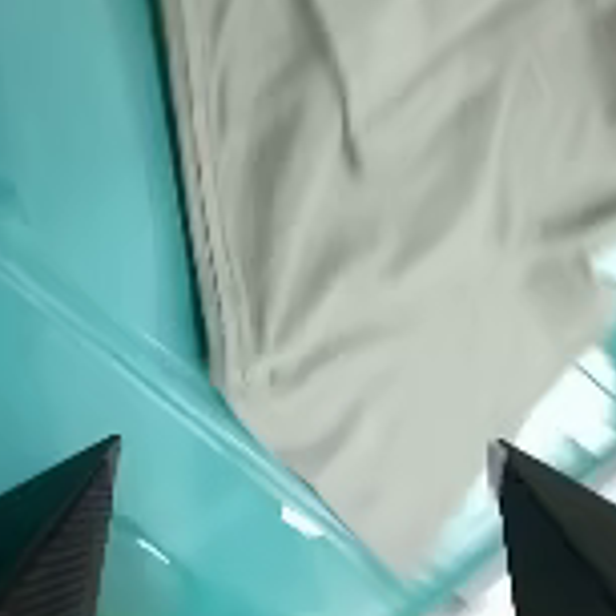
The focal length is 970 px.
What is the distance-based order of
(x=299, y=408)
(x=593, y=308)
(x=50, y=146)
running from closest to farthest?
(x=50, y=146)
(x=299, y=408)
(x=593, y=308)

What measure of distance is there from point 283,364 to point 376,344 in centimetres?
5.3

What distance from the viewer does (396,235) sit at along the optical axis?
367 millimetres

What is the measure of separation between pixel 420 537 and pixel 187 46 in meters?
0.302

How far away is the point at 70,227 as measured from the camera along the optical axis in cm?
26.5

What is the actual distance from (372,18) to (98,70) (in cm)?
9.9

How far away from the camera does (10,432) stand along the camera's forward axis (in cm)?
28.3

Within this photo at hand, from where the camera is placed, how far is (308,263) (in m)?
0.337

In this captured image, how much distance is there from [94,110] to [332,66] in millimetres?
85

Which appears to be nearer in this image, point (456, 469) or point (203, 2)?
point (203, 2)

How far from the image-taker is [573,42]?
15.45 inches

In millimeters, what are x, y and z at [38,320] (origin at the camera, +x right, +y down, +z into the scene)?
(-75, 3, 270)

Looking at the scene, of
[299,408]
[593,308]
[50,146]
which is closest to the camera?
[50,146]

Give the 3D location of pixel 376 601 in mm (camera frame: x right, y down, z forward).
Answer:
(35, 148, 488)

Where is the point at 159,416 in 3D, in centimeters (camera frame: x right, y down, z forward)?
(-5.0, 3.6, 32.3)

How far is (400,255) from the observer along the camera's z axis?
0.374 metres

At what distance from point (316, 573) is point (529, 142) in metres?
0.211

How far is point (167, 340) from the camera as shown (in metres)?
0.310

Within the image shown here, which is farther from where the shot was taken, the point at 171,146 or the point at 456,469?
the point at 456,469

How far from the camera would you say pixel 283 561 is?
0.414 metres

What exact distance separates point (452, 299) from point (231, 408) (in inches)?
4.71

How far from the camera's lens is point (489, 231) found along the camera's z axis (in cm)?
41.0

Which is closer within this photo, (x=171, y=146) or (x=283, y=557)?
(x=171, y=146)
